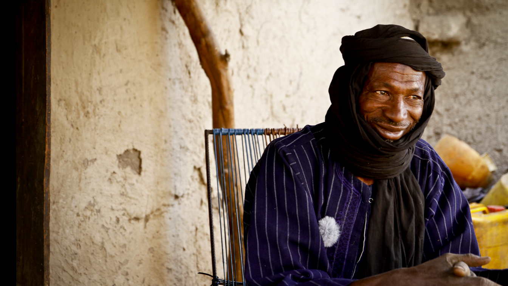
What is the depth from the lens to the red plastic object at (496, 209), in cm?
262.7
